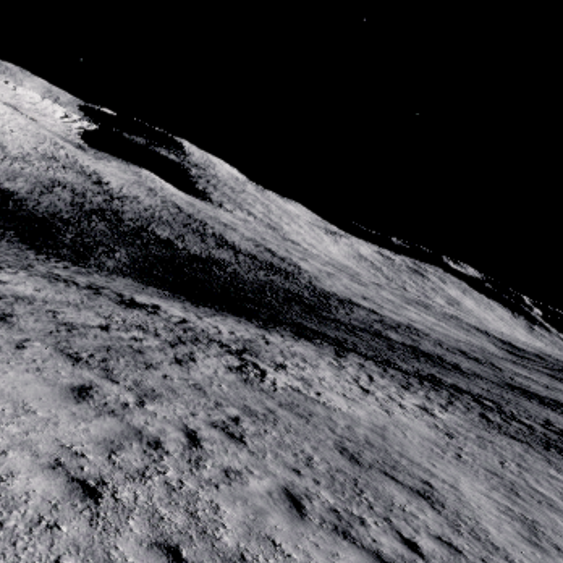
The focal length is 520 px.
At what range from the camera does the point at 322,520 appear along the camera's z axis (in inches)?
295

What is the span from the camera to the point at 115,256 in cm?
6488

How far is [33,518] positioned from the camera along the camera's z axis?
5141 millimetres

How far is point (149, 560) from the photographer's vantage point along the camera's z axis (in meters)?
5.10

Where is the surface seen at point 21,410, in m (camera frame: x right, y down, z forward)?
(-3.58, 1.82, 7.62)

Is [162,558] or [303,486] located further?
[303,486]

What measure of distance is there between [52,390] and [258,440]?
379 centimetres

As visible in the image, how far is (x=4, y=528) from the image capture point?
4.85 metres

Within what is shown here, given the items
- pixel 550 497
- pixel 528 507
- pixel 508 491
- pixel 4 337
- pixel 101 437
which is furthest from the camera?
pixel 550 497

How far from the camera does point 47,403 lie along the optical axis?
8.23 m

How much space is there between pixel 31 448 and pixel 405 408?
18.0 meters

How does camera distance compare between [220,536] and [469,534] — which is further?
[469,534]

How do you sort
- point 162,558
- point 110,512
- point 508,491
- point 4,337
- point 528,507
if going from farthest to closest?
point 508,491 → point 528,507 → point 4,337 → point 110,512 → point 162,558

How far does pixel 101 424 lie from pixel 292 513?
3.19m

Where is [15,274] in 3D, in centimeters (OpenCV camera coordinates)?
(-1113, -26, 2311)

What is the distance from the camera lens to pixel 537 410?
3659cm

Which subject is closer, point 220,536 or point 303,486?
point 220,536

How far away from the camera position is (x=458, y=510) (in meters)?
10.4

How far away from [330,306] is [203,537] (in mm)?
66221

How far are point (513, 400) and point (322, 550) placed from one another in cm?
3684

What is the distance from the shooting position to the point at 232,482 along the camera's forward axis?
769 cm

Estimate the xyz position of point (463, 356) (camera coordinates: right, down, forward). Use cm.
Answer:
(2263, 938, 6184)

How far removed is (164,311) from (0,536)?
2488cm
